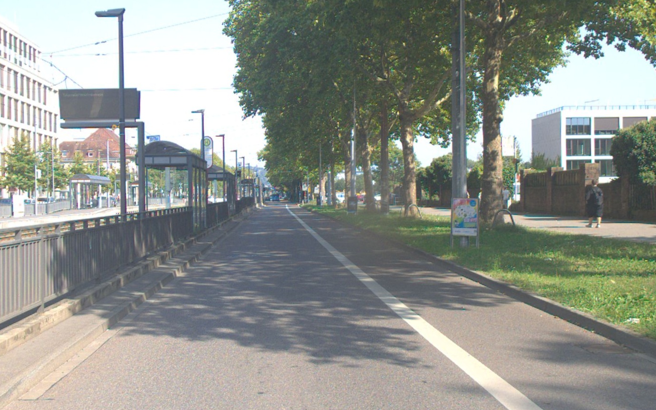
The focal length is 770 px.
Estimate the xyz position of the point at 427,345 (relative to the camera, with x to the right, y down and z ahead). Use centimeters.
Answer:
(100, 134, 775)

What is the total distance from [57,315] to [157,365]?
2.25m

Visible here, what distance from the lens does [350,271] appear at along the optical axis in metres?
15.1

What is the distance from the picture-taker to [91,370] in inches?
265

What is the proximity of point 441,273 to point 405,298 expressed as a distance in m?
3.30

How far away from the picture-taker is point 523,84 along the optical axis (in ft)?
140

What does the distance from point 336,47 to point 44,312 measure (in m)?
26.1

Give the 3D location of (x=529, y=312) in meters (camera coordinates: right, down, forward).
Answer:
(2.53, 1.28, 9.79)

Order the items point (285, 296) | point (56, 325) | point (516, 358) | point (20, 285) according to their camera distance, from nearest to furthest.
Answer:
point (516, 358), point (20, 285), point (56, 325), point (285, 296)

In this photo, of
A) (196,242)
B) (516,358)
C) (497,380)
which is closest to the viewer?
(497,380)

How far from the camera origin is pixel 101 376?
248 inches

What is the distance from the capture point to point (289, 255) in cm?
1909

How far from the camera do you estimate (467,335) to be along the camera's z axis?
8.24 metres

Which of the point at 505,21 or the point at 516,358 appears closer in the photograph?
the point at 516,358

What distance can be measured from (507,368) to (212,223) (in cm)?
2642

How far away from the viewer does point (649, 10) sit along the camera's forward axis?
2113 cm

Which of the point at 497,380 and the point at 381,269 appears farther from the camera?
the point at 381,269

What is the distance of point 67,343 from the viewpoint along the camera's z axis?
747cm

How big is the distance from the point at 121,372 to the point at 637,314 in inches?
227

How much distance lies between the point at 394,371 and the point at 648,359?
242 centimetres

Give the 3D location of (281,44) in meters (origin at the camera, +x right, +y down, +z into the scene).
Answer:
(-2.15, -7.04, 35.18)

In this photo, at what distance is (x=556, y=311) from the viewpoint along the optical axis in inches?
391

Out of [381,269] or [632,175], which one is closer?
[381,269]
